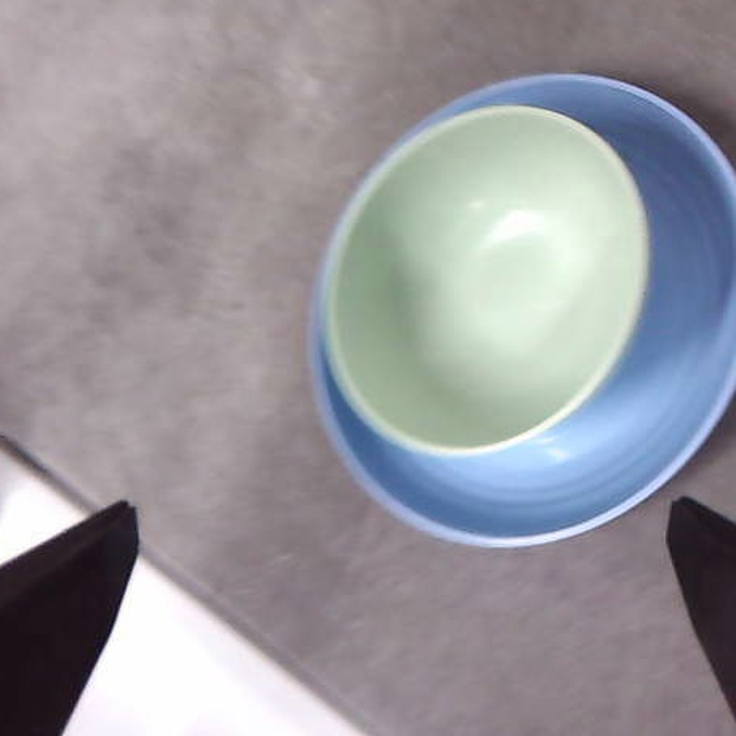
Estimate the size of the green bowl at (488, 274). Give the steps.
Real span ≈ 13.5 cm
Edge pixels: (486, 108), (486, 449)
Span in the image = 449 − 108 = 341 px
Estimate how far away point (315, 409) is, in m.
0.38
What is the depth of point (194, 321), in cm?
44.3
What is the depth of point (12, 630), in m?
0.09
